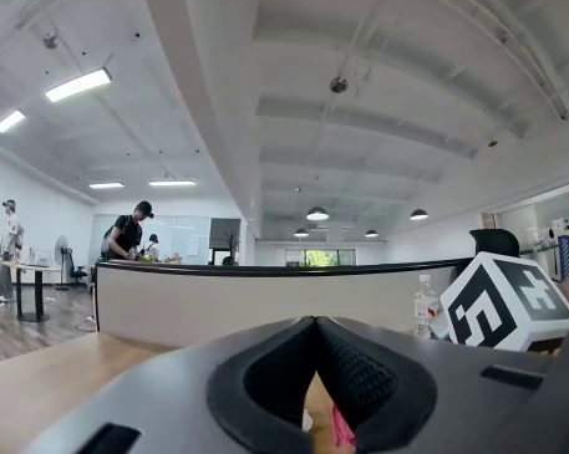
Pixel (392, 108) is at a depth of 2.6m.
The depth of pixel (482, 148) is 2.9m.
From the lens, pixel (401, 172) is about 4.3m away.
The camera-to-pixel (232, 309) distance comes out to 0.6m.
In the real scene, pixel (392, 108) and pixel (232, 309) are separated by 3.8m, point to point.
